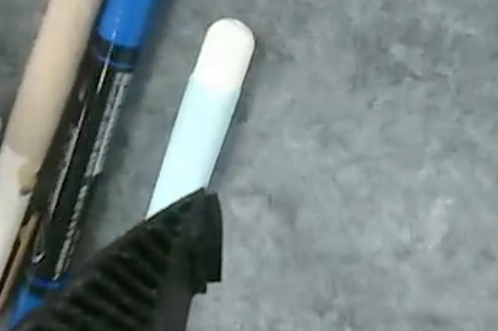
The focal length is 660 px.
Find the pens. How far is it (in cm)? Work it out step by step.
Position in the image: (124, 31)
Edges: (62, 117), (112, 134)
Span in the image = √((112 - 62)² + (134 - 117)²) = 53 px
True span ≈ 1.2 cm
Depth = focal length × true span / span in the image = 660 × 1.2 / 53 = 14.9 cm
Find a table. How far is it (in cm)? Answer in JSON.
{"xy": [465, 2], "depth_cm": 14.2}
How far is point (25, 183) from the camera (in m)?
0.157
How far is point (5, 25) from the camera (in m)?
0.150
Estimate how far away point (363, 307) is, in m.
0.179
